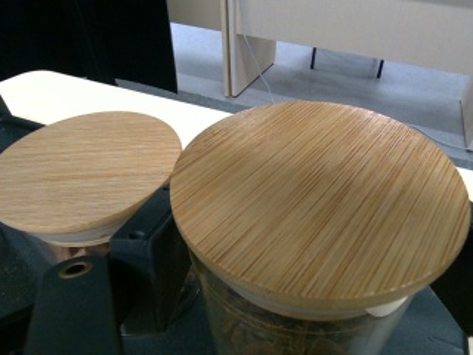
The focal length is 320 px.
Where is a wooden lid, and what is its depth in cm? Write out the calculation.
Pixel: (321, 204)
Opposite edges: (171, 199), (469, 212)
Apparent span = √((469 − 171)² + (212 − 199)²) = 298 px
Real span ≈ 5.4 cm
Distance from the camera = focal length × real span ÷ apparent span = 320 × 5.4 ÷ 298 = 5.8 cm
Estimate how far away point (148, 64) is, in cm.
123.3
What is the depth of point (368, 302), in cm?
4.7
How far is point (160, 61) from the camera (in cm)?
122.5
